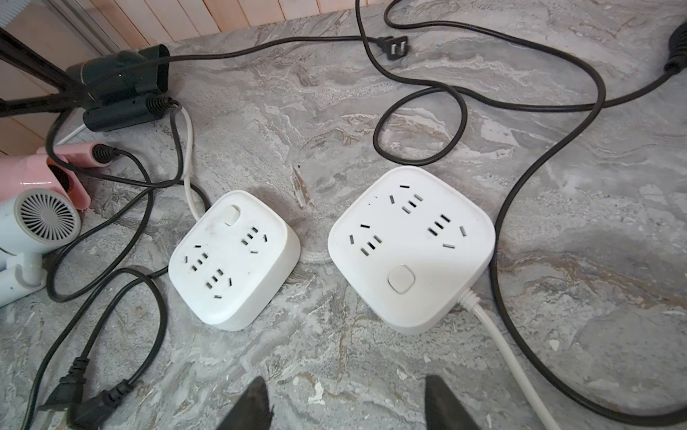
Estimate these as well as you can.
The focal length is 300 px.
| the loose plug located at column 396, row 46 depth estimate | 355 mm |
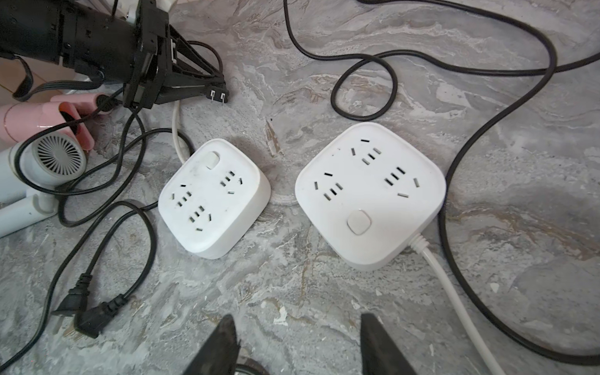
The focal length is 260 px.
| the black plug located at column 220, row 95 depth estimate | 330 mm |
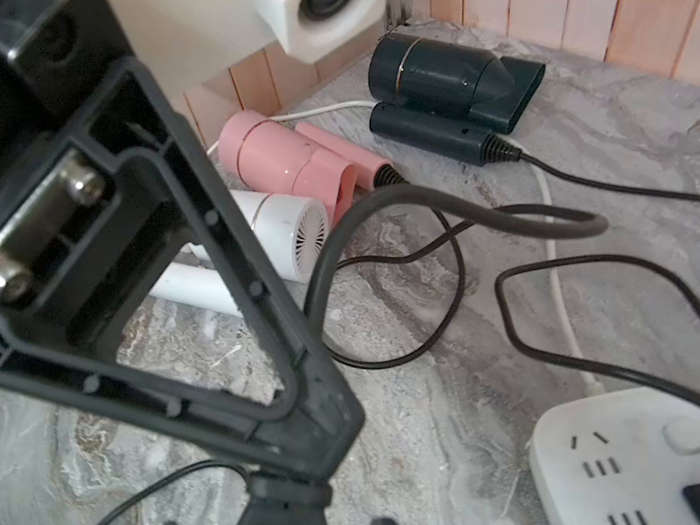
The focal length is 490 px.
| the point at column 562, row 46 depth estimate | 604 mm |
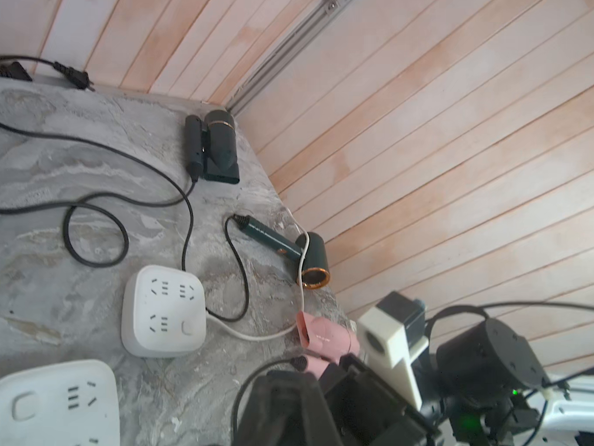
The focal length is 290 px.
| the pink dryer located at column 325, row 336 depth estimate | 554 mm |
